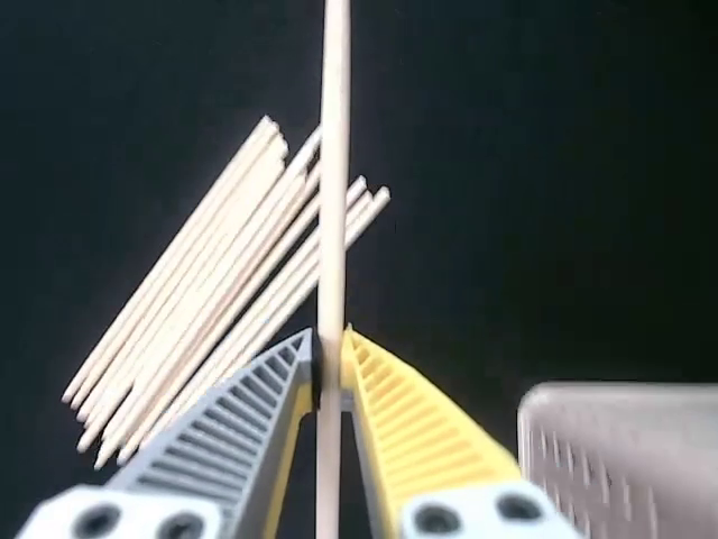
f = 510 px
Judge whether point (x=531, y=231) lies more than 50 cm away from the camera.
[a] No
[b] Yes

[a]

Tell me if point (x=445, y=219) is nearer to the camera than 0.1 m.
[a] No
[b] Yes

[a]

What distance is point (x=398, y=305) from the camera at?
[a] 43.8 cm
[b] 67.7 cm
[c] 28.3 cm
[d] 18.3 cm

[c]

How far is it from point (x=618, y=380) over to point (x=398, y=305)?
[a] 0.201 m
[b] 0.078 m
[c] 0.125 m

[c]

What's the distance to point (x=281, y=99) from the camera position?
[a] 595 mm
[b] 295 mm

[b]

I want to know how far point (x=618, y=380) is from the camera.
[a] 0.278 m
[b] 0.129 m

[a]

